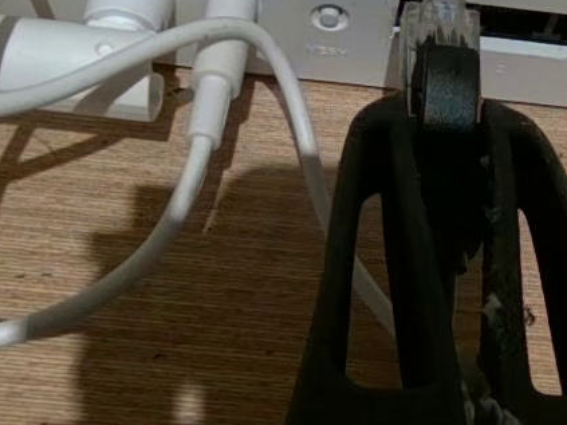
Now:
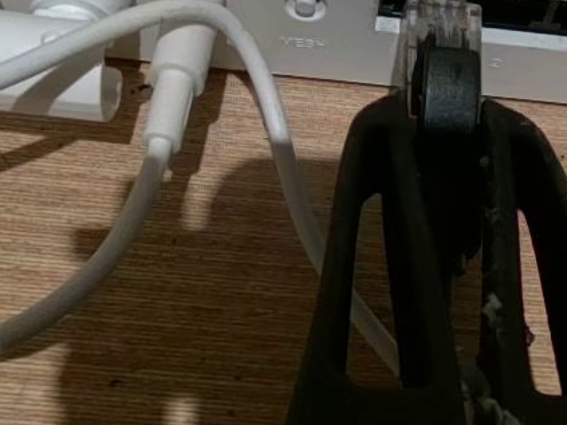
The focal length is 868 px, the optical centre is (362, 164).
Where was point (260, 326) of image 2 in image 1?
[288, 307]
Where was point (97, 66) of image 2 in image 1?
[147, 74]
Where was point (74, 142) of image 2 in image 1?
[119, 140]
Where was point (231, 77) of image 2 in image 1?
[259, 81]
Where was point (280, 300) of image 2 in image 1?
[306, 284]
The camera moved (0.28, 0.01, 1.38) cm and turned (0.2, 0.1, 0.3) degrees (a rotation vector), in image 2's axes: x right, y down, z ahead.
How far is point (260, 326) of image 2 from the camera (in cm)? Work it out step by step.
Same point in image 1: (288, 307)
Lens distortion: small
Without the rotation = (288, 307) rotated by (-0.2, -0.1, -0.3) degrees = (287, 311)
Shift in x = 287 - 260 = 27 px
Pixels from centre = 287 - 362 = -75 px
Depth = (focal length * move right - pixels from centre * move ahead) / shift = (868 * 0.28 - (-75) * 1.38) / 27 = (243.04 - (-103.5)) / 27 = 346.54 / 27 = 12.8 cm
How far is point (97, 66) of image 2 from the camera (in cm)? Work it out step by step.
Same point in image 1: (147, 74)
Lens distortion: small
Without the rotation = (147, 74) rotated by (-0.2, -0.1, -0.3) degrees = (145, 78)
Shift in x = 145 - 97 = 48 px
Pixels from centre = 145 - 362 = -217 px
Depth = (focal length * move right - pixels from centre * move ahead) / shift = (868 * 0.28 - (-217) * 1.38) / 48 = (243.04 - (-299.46)) / 48 = 542.5 / 48 = 11.3 cm
